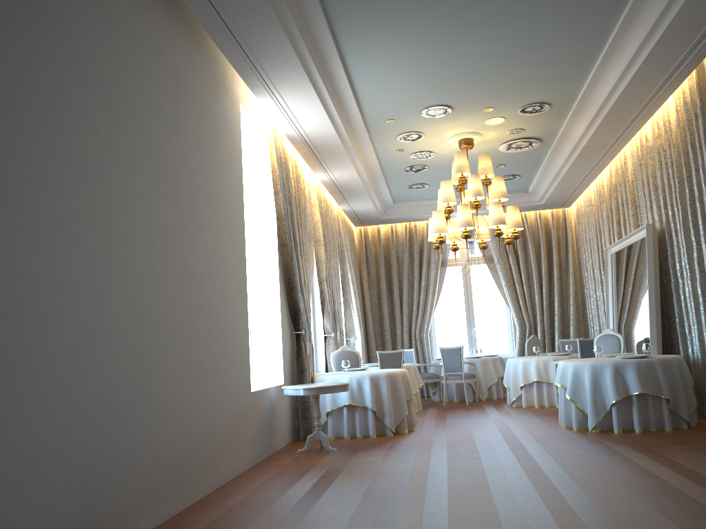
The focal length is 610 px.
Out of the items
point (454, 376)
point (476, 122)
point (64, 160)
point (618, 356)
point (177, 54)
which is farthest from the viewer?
point (454, 376)

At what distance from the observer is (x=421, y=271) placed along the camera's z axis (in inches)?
568

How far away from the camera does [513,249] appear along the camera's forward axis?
46.6ft

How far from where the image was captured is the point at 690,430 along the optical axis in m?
7.01

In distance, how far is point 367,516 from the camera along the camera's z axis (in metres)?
4.22

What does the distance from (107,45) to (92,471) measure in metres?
2.78

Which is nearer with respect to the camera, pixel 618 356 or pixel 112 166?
pixel 112 166

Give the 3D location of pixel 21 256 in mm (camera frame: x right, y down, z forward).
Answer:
(-1702, -41, 3140)

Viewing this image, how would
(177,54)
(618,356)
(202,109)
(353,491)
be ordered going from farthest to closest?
(618,356)
(202,109)
(177,54)
(353,491)

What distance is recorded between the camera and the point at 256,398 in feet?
22.2

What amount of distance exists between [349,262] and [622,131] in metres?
5.91

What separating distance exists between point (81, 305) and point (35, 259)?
0.48m

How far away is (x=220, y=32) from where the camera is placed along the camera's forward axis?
552cm

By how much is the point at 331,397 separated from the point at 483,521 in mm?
4335

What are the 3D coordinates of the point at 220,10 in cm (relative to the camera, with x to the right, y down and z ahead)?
(-112, -215, 518)

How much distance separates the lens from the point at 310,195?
10.0m

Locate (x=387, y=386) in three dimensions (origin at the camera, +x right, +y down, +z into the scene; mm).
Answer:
(466, 1637, 8177)

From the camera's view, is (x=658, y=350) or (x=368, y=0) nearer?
(x=368, y=0)

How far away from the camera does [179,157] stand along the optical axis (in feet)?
17.1

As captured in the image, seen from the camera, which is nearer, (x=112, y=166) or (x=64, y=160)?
(x=64, y=160)

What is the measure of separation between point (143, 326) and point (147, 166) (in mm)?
1216

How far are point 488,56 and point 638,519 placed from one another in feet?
16.4

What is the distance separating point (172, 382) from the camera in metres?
4.74
